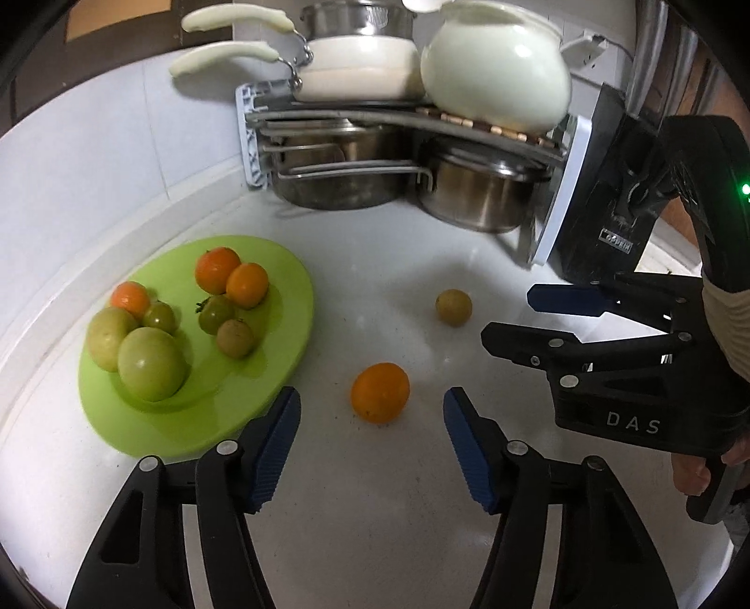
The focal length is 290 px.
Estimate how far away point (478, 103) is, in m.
0.188
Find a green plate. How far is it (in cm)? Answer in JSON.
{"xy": [225, 392], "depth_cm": 15.9}
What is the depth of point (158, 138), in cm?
22.5
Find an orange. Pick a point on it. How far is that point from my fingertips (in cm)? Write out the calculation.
Where the fingertips would meet: at (371, 392), depth ≈ 13.1 cm
Orange: at (381, 388), depth ≈ 15.1 cm
Ahead = object depth − fingertip depth = 15.1 − 13.1 = 2.0 cm
Right of the fingertips ≈ 0.5 cm
Down from the fingertips ≈ 0.3 cm
Distance = √(ahead² + right² + down²) = √(2.0² + 0.5² + 0.3²) = 2.1 cm
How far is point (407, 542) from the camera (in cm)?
11.5
